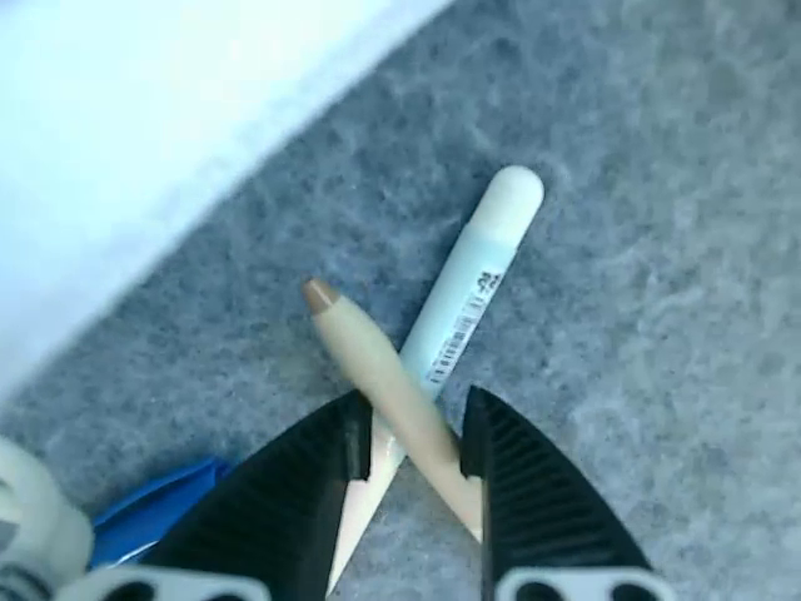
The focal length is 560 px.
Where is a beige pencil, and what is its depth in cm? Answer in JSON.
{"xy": [377, 357], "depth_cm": 11.9}
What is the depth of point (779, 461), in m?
0.149
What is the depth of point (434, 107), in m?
0.119
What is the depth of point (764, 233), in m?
0.130
